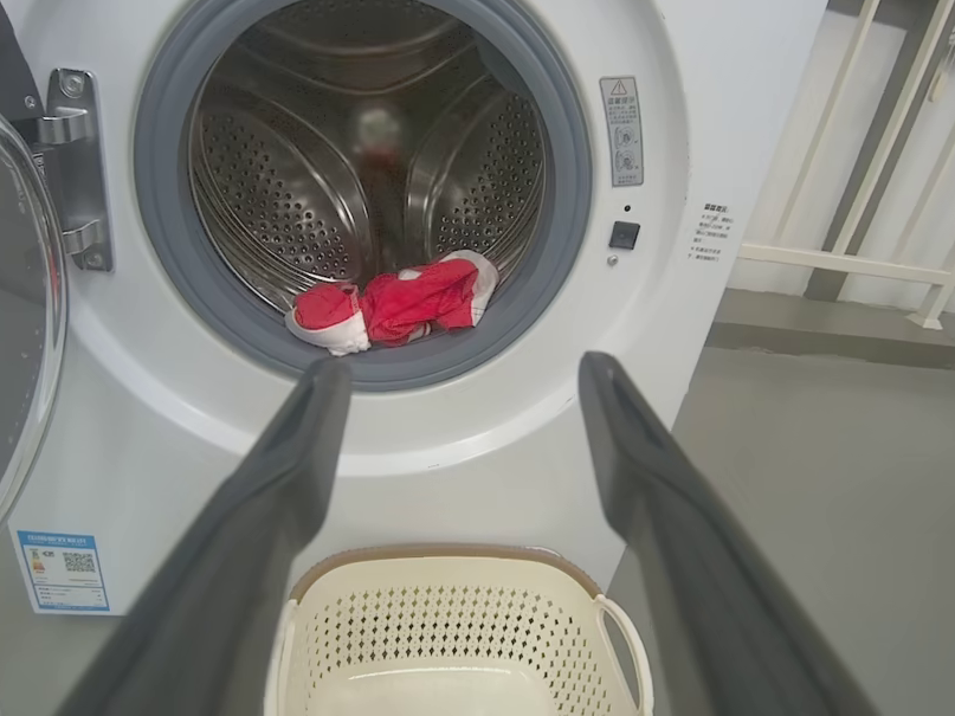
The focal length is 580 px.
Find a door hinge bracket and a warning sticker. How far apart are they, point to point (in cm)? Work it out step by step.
Door hinge bracket: at (64, 152), depth ~ 37.4 cm
Warning sticker: at (617, 86), depth ~ 41.1 cm
Difference in the image plane ~ 37.8 cm
Depth difference = 41.1 - 37.4 = 3.7 cm
Straight-line distance = sqrt(difference in the image plane**2 + depth difference**2) = sqrt(37.8**2 + 3.7**2) = 38.0 cm
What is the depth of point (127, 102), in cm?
37.7
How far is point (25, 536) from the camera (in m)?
0.501
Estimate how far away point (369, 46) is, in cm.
68.4
